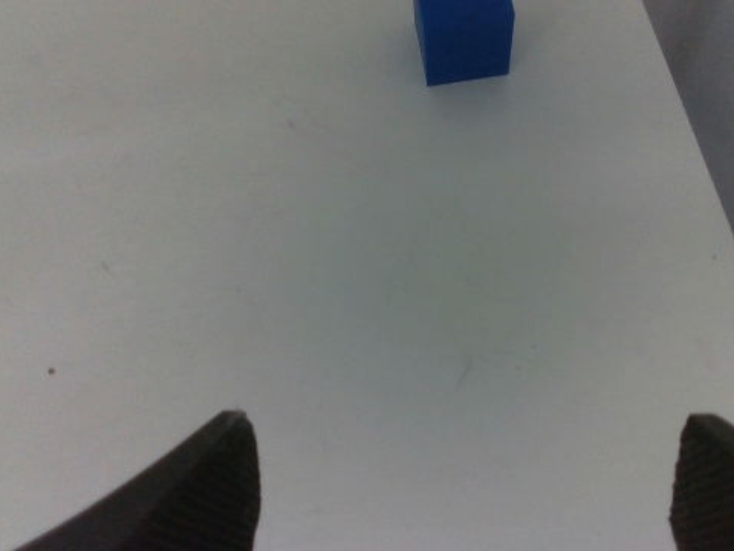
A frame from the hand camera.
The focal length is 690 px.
The lateral shift required before the jaws line up with the blue cube is 0.5in right.
The TCP, moving up or down in the tool frame to center on the blue cube, needs to go 2.7in up.
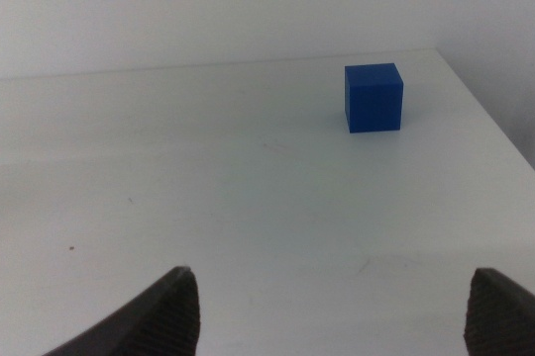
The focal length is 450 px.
The lateral shift required before the jaws line up with the blue cube is 2.1in right.
The TCP, moving up or down in the tool frame to center on the blue cube, needs to go 0.6in up.
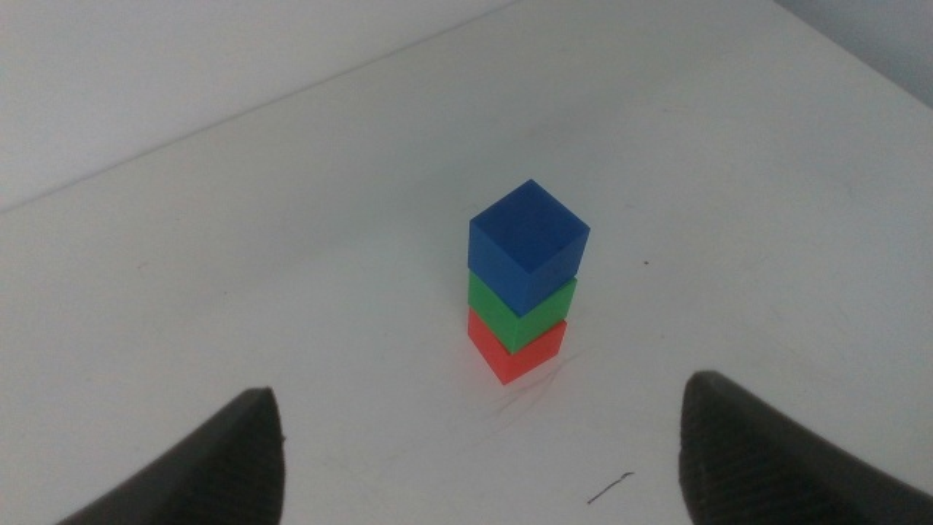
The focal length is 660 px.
The lateral shift required before the jaws line up with the green cube @ (516, 330) is 1.1in right.
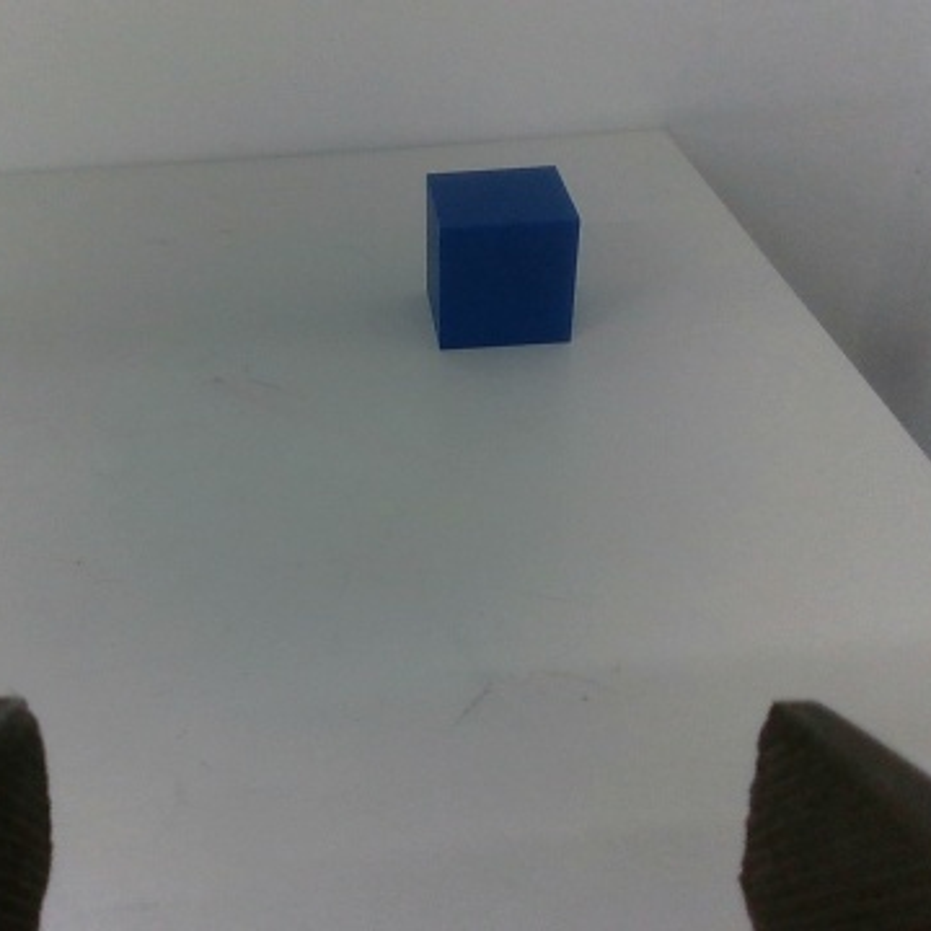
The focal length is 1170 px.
The lateral shift required before the jaws line up with the blue cube is 2.1in right.
